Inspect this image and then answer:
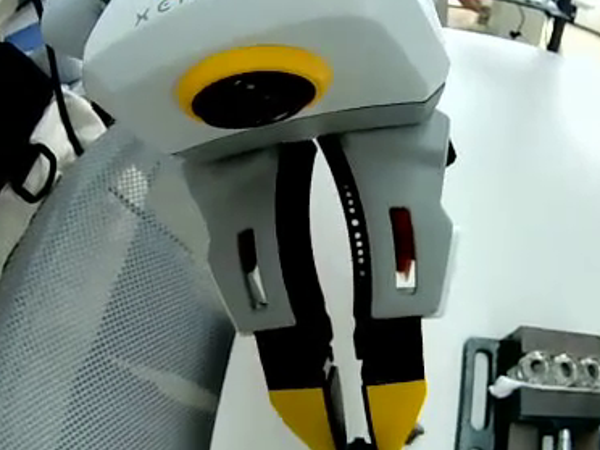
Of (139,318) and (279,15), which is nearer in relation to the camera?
(279,15)

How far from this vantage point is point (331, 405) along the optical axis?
0.105 metres

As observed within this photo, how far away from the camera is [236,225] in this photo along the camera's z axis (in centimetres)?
10.7

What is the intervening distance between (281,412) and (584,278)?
11.55 inches

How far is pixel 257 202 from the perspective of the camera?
0.104 meters

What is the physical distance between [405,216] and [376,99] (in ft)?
0.132

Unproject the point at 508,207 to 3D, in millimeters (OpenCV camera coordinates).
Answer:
(201, -26, 292)

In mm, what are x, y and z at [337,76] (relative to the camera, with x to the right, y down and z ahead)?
(6, -27, 57)

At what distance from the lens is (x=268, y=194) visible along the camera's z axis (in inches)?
4.04

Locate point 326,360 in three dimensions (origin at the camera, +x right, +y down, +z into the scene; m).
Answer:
(0.009, 0.047, 0.112)

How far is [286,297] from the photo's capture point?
0.105 m

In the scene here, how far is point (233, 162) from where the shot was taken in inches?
4.09

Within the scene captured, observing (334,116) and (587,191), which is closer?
(334,116)

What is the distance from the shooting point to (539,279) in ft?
0.788

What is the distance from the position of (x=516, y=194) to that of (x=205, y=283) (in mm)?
320

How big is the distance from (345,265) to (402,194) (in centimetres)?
19.1

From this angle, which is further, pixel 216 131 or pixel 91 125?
pixel 91 125

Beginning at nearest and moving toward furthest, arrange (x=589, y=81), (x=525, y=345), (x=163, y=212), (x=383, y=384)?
(x=383, y=384), (x=525, y=345), (x=163, y=212), (x=589, y=81)

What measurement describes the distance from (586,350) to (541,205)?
0.176 metres

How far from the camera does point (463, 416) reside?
18.5cm

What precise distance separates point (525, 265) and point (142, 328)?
0.330 metres

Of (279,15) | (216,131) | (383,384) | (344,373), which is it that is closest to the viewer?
(279,15)

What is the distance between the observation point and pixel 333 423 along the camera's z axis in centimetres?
10.5
